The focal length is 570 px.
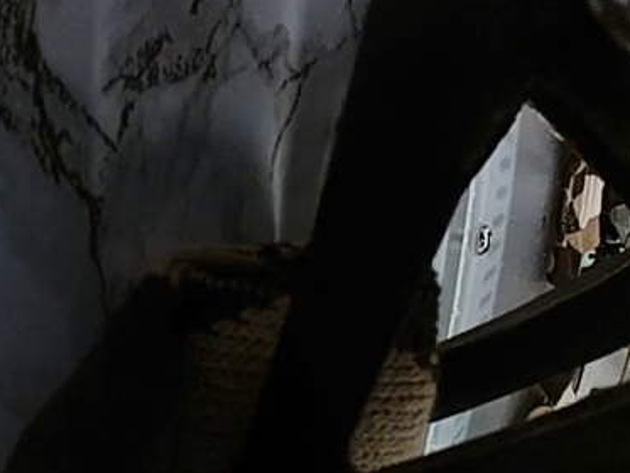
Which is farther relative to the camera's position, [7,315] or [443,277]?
[443,277]

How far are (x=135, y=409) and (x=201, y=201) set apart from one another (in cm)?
3.0

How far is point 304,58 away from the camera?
0.089m

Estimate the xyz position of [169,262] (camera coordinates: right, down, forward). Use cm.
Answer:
(-1.8, 0.3, 7.0)

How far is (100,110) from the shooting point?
0.195 feet

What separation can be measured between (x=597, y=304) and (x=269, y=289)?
2.14 inches

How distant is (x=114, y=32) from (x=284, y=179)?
3.9 centimetres

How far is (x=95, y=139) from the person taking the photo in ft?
0.196

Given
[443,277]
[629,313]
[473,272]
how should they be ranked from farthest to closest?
[473,272] → [443,277] → [629,313]

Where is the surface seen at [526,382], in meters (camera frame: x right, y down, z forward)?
(0.035, 0.023, 0.087)

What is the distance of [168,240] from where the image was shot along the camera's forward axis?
2.85 inches

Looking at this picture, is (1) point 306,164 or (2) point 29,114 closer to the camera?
(2) point 29,114

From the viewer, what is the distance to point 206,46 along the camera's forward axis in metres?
0.071

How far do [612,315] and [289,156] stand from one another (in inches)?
2.27

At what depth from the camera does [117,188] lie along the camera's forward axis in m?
0.064

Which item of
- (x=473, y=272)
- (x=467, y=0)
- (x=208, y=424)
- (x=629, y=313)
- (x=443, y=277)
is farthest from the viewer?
(x=473, y=272)

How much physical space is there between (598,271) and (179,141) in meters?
0.069

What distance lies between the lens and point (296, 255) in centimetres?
6.5

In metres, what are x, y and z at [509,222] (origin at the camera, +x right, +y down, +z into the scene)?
(0.082, -0.007, 0.232)

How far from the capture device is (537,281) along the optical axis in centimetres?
32.7

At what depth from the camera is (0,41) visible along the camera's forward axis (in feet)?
0.155

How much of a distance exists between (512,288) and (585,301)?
0.189 meters
